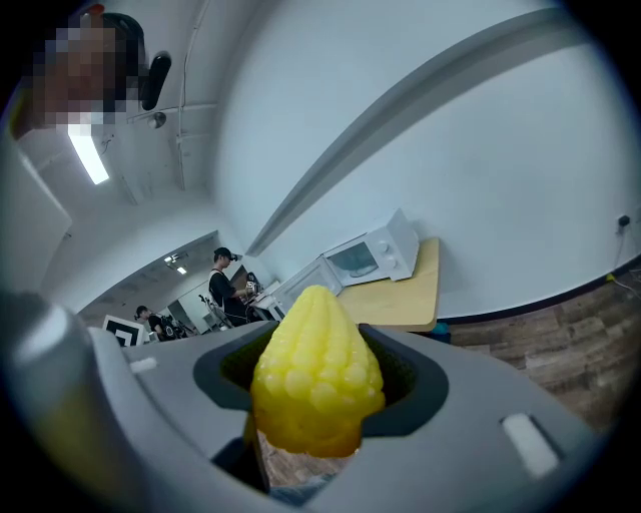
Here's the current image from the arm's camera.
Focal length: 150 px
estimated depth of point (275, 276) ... 244 cm.
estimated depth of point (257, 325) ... 9 cm.
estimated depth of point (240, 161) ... 138 cm.
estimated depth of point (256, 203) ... 152 cm.
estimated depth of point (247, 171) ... 137 cm.
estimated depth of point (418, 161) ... 64 cm.
